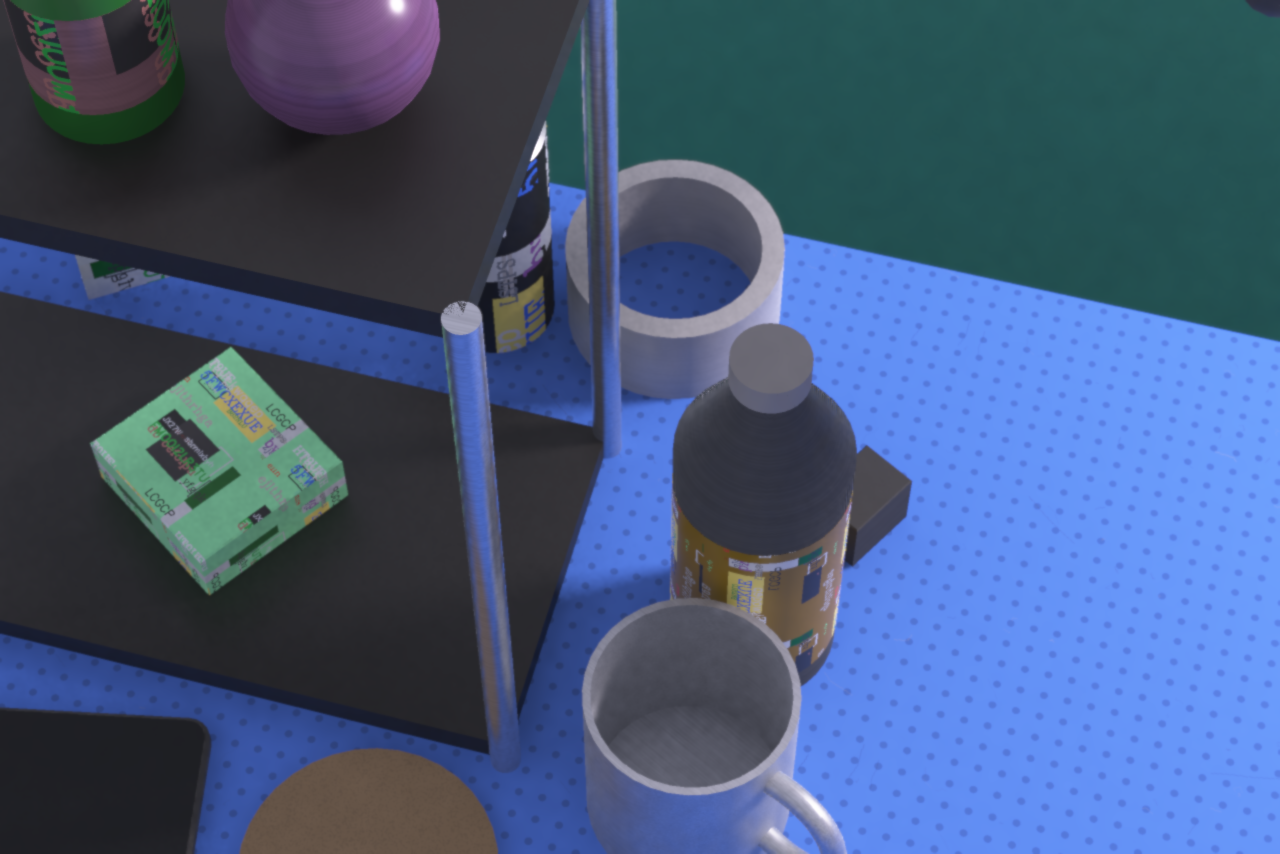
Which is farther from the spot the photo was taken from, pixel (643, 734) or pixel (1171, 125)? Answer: pixel (1171, 125)
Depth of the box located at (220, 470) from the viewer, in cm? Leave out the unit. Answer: 111.6
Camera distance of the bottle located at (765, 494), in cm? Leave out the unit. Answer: 98.0
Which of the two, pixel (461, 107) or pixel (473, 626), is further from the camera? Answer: pixel (473, 626)
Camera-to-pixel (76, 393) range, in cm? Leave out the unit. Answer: 117.0
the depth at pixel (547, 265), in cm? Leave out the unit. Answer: 116.4
